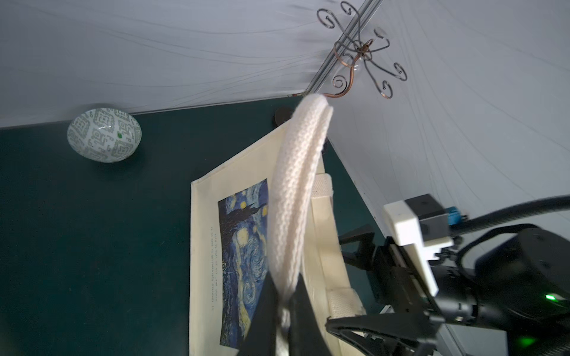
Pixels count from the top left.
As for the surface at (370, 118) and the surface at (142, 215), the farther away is the surface at (370, 118).
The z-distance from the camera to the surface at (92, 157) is 39 cm.
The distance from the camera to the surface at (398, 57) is 58 cm.
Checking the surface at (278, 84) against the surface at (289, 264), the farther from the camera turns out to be the surface at (278, 84).
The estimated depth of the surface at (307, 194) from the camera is 8 cm.
